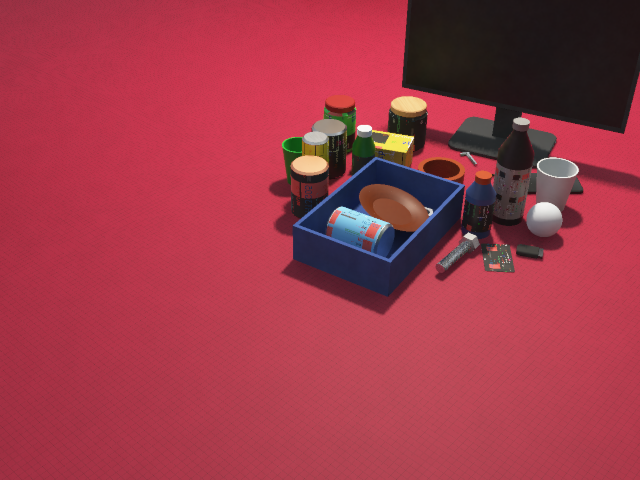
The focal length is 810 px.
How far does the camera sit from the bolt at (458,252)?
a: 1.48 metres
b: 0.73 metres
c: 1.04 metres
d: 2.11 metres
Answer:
a
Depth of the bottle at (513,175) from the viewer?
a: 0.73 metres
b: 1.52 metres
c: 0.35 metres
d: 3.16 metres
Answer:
b
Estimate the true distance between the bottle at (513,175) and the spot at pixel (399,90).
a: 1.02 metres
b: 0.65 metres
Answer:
b
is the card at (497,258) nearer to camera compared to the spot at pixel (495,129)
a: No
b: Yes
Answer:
b
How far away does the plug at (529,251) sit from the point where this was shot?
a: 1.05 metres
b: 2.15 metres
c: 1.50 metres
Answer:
c
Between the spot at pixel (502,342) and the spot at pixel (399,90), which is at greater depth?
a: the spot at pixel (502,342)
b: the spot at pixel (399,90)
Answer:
b
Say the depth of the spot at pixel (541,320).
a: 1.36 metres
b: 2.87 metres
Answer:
a
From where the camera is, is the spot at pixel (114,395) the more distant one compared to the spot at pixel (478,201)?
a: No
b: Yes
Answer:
a
